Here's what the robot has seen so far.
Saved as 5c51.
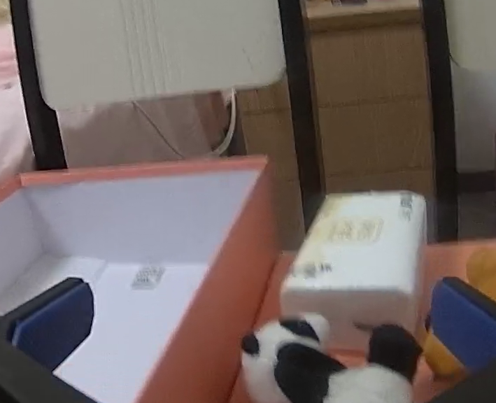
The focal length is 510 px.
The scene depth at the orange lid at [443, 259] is 42 cm.
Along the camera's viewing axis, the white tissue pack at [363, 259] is 34 cm out.
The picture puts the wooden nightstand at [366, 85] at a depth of 93 cm.
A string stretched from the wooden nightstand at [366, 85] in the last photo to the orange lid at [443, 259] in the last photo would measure 57 cm.
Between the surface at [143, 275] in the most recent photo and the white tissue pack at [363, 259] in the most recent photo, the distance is 29 cm.
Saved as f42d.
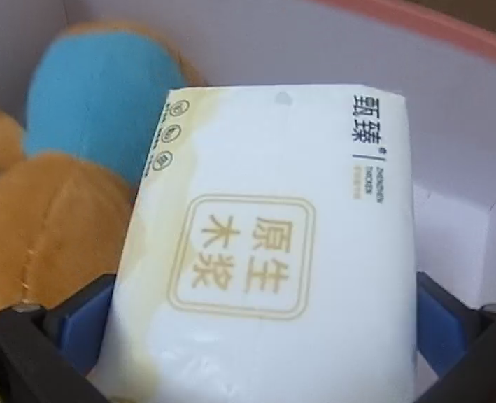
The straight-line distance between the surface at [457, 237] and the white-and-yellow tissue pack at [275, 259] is 22 cm.
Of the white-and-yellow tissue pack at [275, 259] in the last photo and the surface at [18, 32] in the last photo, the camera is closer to the white-and-yellow tissue pack at [275, 259] in the last photo.
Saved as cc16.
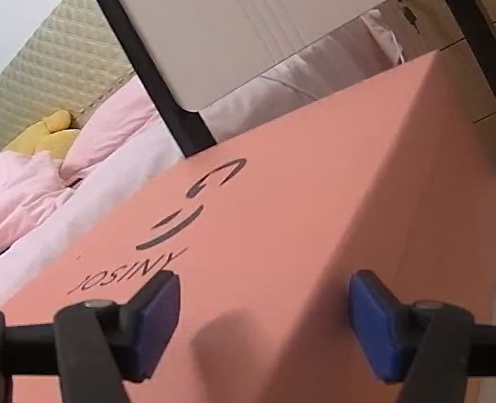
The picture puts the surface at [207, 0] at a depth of 47 cm.
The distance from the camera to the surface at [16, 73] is 178 cm.
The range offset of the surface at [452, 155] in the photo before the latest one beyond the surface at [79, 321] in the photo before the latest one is 17 cm.
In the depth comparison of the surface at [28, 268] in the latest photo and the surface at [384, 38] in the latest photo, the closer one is the surface at [28, 268] in the latest photo.
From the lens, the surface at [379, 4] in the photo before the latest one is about 23 cm away.
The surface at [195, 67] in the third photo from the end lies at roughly 51 cm from the camera.
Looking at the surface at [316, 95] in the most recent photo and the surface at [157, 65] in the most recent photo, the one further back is the surface at [316, 95] in the most recent photo.
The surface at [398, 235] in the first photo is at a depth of 36 cm.
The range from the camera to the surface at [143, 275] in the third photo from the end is 55 cm.
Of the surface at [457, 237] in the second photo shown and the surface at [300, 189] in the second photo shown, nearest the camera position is the surface at [300, 189] in the second photo shown.
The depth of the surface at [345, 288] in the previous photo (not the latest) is 10 cm.
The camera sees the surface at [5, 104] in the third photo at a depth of 190 cm.
